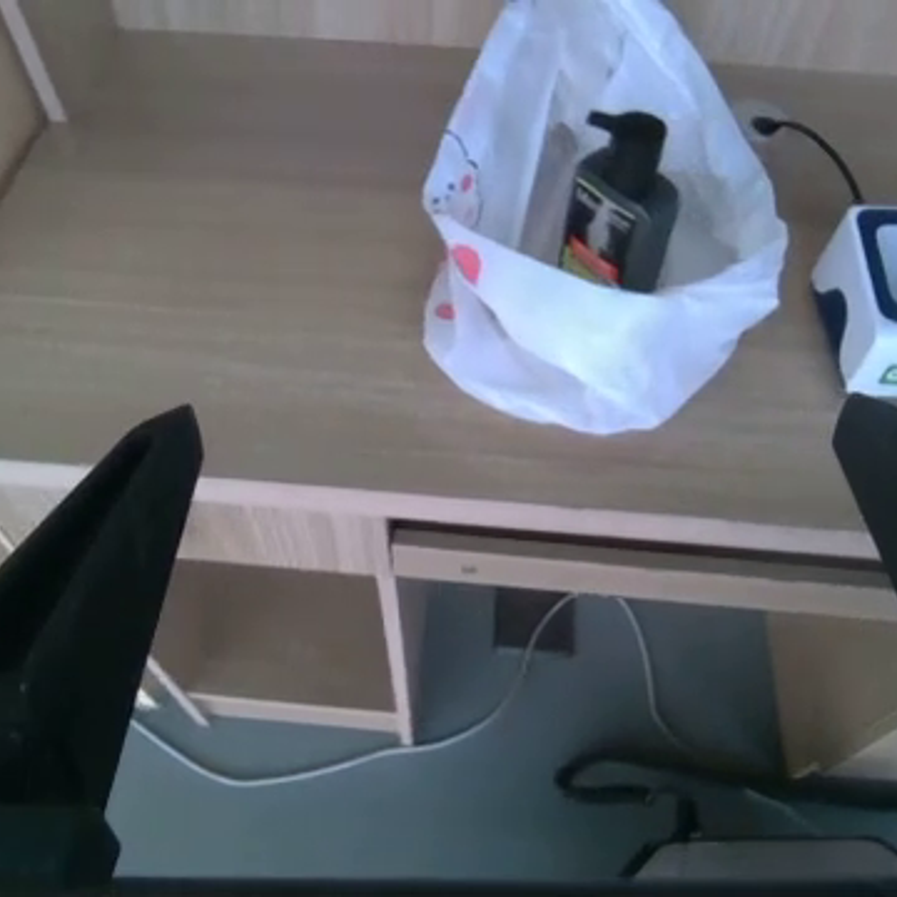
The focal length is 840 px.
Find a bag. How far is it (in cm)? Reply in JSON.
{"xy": [601, 350], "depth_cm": 43.6}
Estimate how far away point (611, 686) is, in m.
1.10
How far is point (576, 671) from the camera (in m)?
1.11
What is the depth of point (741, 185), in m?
0.54
